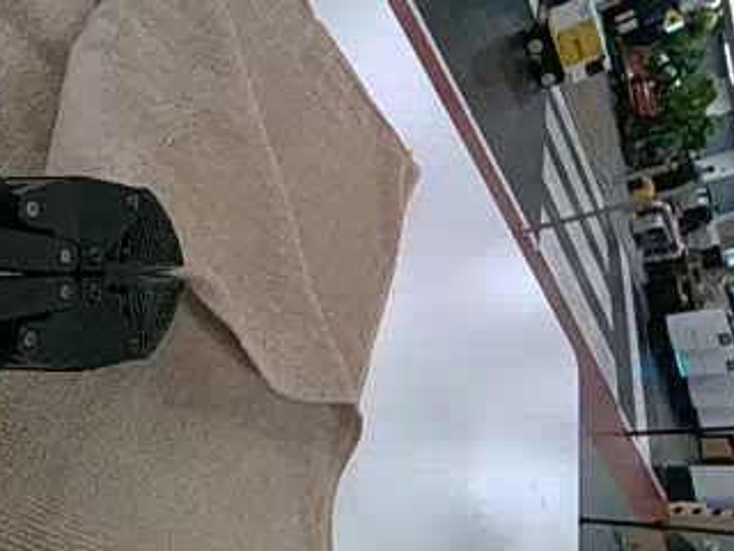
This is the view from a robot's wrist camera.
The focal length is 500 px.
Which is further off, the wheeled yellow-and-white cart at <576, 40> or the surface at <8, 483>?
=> the wheeled yellow-and-white cart at <576, 40>
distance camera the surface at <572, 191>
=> about 531.3 cm
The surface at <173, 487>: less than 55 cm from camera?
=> yes
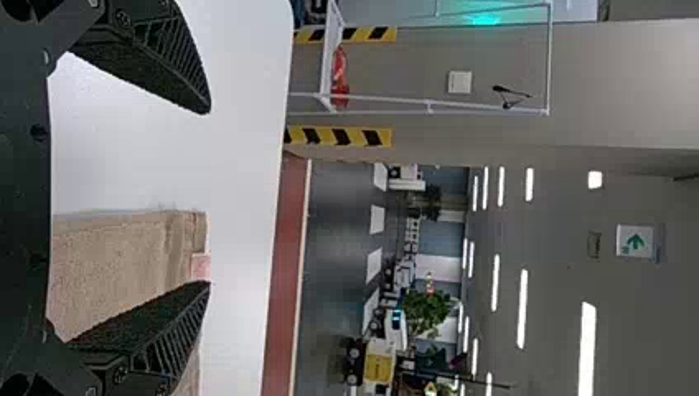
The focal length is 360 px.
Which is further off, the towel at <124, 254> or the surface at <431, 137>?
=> the surface at <431, 137>
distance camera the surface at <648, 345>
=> about 260.5 cm
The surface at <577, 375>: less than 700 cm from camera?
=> yes
